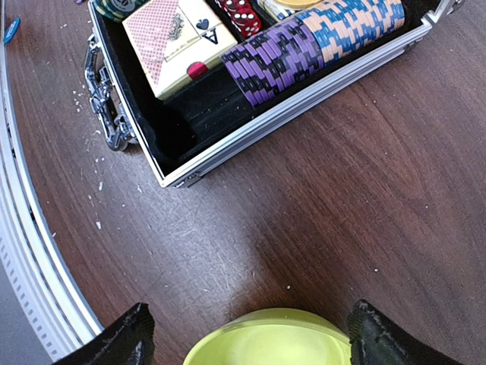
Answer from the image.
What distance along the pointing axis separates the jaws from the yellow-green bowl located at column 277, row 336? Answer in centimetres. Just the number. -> 3.7
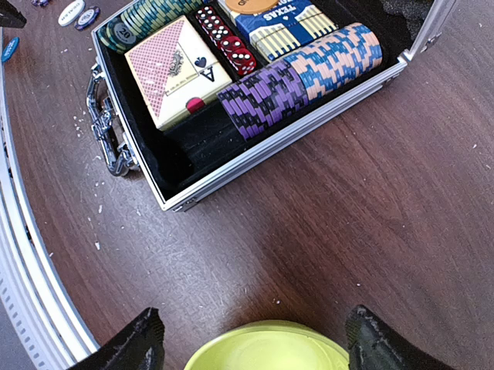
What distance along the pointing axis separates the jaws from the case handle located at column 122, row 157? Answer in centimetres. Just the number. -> 11.0
